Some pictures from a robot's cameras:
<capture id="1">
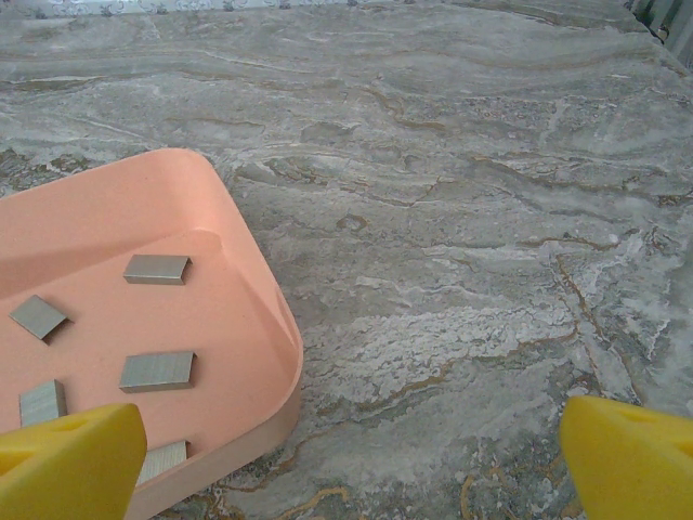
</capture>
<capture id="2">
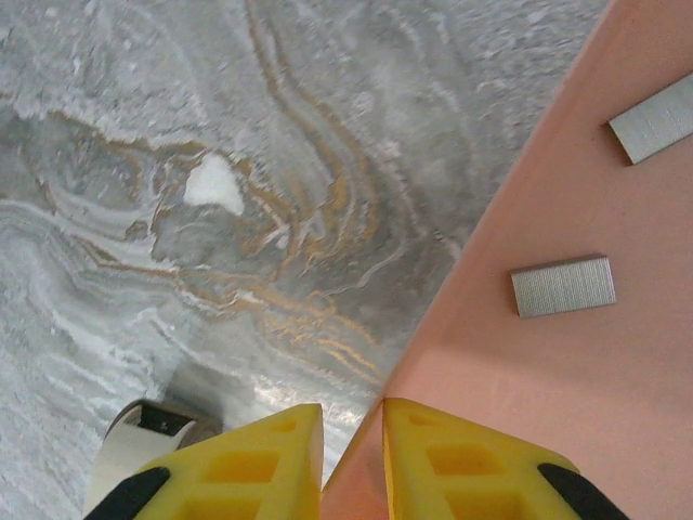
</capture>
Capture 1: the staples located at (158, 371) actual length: 2.7 centimeters
